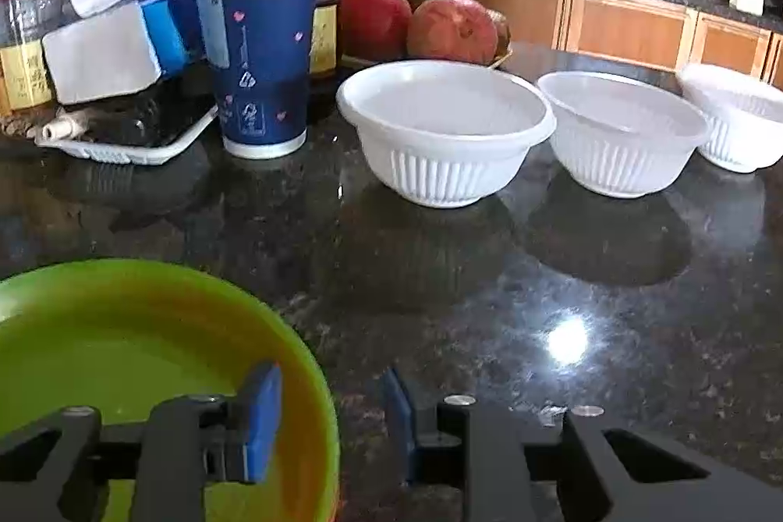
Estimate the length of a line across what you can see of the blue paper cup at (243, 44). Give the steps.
True span ≈ 6.9 cm
Edge pixels: (205, 44), (311, 44)
Span in pixels = 311 - 205 = 106 px
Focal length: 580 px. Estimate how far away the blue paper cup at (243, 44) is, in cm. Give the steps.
Depth = focal length · true span / span in pixels = 580 · 6.9 / 106 = 37.8 cm
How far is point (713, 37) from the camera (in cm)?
213.9
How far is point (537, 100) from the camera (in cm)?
34.2
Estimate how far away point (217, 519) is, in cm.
17.5
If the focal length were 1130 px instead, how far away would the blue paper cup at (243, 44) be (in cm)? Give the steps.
Depth = focal length · true span / span in pixels = 1130 · 6.9 / 106 = 73.6 cm
